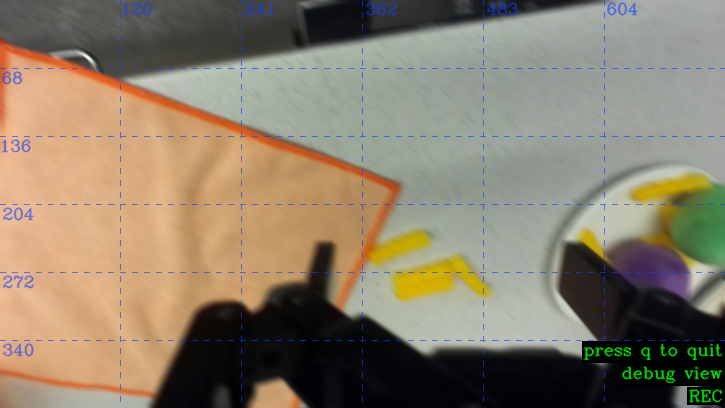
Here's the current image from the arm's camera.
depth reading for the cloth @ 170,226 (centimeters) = 31.4
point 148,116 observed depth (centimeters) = 27.8
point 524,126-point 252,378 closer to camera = point 252,378
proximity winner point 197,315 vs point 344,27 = point 197,315
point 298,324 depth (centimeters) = 10.6
